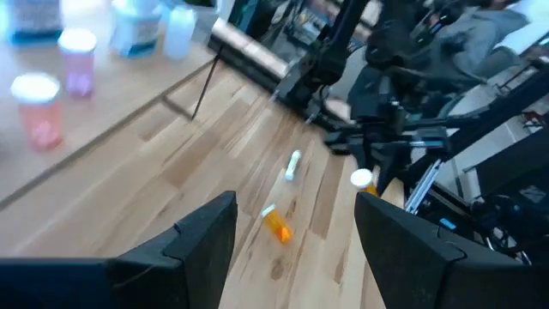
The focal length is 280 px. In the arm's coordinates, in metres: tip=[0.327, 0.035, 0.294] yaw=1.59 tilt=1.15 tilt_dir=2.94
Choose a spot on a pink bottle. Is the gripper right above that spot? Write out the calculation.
Pink bottle: pixel (80, 61)
Where the gripper would land: below the picture
Error right in the picture ≈ -0.158 m
Error up in the picture ≈ 0.177 m
Picture right, in the arm's axes = (cos(yaw), sin(yaw)) = (cos(1.59), sin(1.59)) = (-0.019, 1.000)
Picture up, in the arm's axes = (-sin(yaw), cos(yaw)) = (-1.000, -0.019)
Move = error right × picture right + error up × picture up = -0.158 × (-0.019, 1.000) + 0.177 × (-1.000, -0.019) = (-0.174, -0.161) m
Goal = tip + move = (0.327, 0.035) + (-0.174, -0.161) = (0.153, -0.126) m
Distance to move = √((-0.174)² + (-0.161)²) = 0.237 m
Lined up (within 0.02 m)? 0.237 ≥ 0.02, so no
